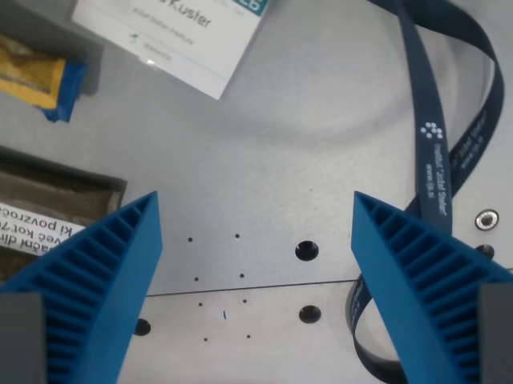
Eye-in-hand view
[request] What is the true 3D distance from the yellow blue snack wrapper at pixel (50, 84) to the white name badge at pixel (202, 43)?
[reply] 0.094 m
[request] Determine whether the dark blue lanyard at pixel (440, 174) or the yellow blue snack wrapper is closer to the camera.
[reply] the yellow blue snack wrapper
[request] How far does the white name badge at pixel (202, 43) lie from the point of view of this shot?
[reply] 0.307 m
